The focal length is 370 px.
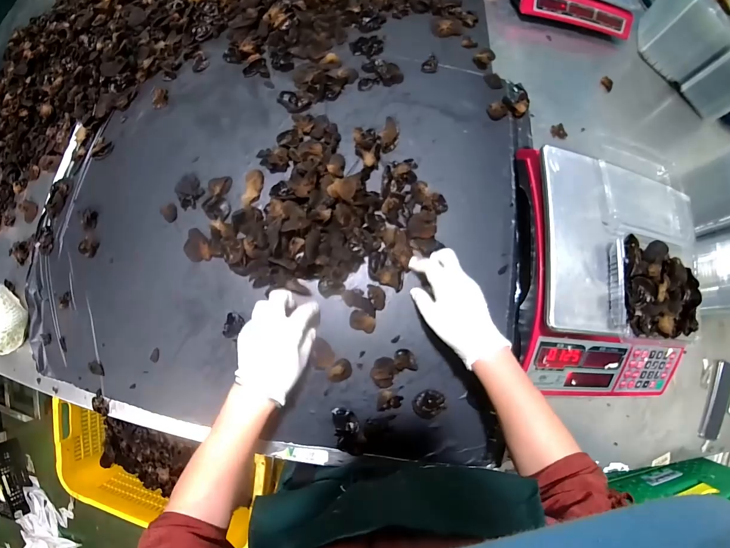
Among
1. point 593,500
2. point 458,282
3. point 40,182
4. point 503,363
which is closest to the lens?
point 593,500

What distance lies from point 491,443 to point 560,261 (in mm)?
257

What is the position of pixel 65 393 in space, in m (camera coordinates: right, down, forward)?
(-0.480, 0.180, 0.420)

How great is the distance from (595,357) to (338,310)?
1.118 ft

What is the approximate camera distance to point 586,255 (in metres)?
0.371

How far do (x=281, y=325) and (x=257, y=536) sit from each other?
22.5 centimetres

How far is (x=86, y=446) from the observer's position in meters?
0.696

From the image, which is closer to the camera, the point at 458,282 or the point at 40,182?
the point at 458,282

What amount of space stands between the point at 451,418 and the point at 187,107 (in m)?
0.593

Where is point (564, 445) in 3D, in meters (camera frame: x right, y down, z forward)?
(0.217, 0.172, 0.316)

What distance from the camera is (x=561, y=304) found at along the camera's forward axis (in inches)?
14.16

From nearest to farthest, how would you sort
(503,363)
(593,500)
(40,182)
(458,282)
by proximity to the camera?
(593,500) < (503,363) < (458,282) < (40,182)

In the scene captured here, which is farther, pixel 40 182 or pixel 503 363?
pixel 40 182

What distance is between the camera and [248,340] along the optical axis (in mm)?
386

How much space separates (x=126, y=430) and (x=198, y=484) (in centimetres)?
66.7

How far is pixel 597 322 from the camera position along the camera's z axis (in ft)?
1.176

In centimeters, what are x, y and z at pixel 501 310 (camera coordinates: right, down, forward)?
(18.2, 4.5, 46.4)

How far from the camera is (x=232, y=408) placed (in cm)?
33.7

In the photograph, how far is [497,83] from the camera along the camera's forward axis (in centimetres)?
50.8

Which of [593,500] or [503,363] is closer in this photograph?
[593,500]

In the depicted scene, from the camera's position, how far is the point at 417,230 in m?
0.468

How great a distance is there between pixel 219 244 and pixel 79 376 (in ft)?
1.048

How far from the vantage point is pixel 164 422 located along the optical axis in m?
0.423
